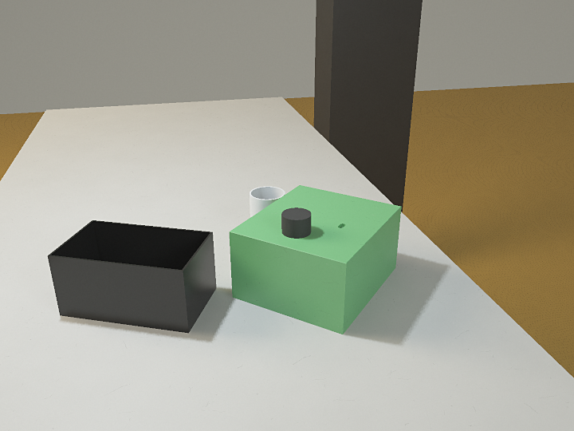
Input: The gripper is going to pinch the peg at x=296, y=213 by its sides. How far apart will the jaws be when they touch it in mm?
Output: 30
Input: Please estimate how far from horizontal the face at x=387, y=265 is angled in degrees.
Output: 90
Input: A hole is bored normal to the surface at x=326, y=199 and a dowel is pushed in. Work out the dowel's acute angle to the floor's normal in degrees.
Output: 0
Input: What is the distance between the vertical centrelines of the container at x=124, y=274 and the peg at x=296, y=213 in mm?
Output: 165
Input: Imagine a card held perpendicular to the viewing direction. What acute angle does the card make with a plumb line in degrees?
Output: 25
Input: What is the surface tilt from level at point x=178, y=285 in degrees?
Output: 90
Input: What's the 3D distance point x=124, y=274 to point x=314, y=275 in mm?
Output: 180
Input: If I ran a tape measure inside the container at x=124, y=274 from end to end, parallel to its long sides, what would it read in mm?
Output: 135
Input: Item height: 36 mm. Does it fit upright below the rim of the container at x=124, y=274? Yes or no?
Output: yes
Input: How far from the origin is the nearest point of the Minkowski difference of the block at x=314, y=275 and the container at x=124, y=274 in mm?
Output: 23
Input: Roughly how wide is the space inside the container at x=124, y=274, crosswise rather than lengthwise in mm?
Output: 79
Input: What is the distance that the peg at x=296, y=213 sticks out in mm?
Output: 20
